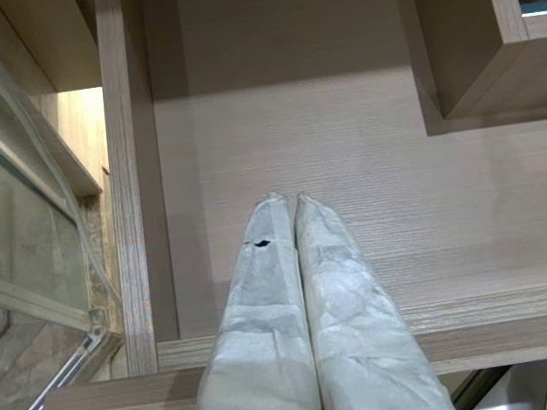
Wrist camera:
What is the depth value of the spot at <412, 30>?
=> 50.2 centimeters
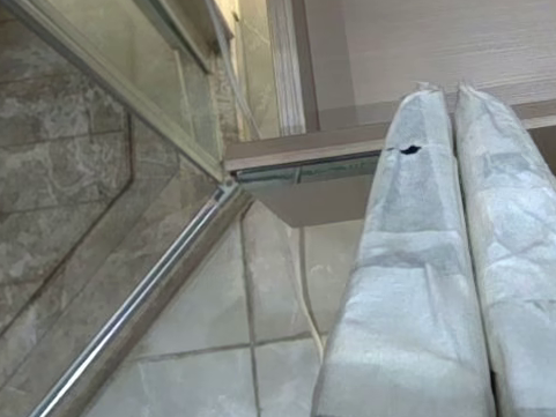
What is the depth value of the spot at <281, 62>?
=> 48.2 centimeters
